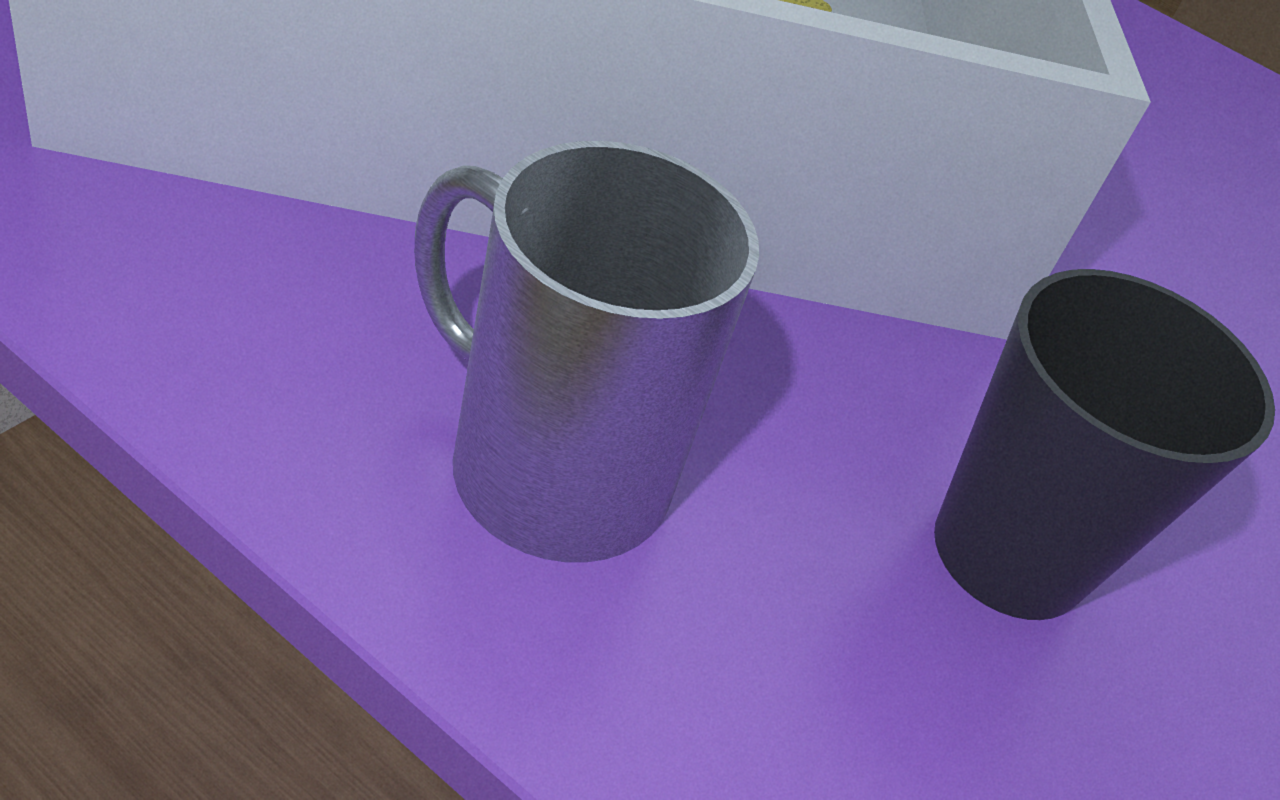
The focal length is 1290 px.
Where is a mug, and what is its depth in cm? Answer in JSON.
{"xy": [575, 365], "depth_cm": 35.2}
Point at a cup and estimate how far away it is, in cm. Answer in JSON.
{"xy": [1073, 473], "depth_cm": 37.9}
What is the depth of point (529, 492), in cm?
39.4
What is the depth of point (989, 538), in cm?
42.0
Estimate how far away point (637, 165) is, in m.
0.39
